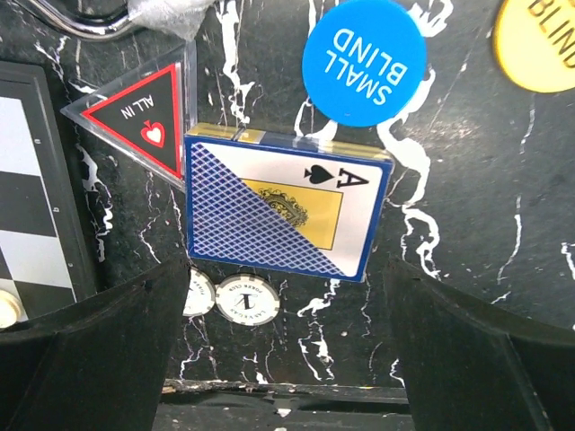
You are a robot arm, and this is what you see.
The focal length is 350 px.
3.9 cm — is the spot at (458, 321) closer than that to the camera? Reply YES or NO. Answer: NO
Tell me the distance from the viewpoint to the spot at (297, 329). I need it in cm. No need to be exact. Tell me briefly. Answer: The depth is 23 cm.
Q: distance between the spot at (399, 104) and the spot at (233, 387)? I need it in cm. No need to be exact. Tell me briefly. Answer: Around 24 cm, point to point.
